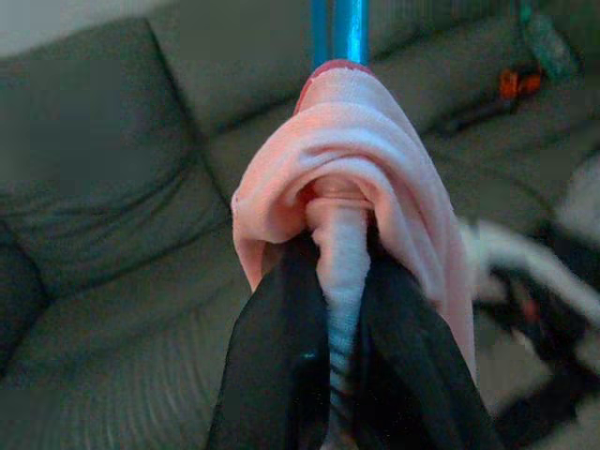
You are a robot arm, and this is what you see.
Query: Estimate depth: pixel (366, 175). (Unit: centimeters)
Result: ~6.7cm.
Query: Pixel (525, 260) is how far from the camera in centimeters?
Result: ~20.6cm.
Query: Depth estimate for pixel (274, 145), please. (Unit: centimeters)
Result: ~7.6cm.
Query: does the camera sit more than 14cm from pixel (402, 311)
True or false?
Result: False.
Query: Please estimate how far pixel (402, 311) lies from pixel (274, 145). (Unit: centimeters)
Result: ~4.0cm.
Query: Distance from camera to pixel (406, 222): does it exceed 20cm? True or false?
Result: False.
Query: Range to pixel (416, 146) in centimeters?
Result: ~7.6cm.
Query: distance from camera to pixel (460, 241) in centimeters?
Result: ~8.8cm.
